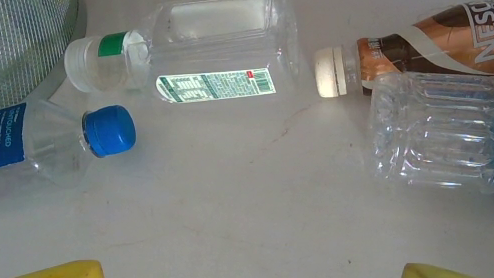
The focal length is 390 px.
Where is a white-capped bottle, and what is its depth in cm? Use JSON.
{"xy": [230, 46], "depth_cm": 23.5}
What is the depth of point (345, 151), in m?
0.254
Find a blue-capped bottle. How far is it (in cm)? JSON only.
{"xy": [23, 149], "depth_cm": 22.8}
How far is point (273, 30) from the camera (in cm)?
23.0
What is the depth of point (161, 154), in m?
0.274
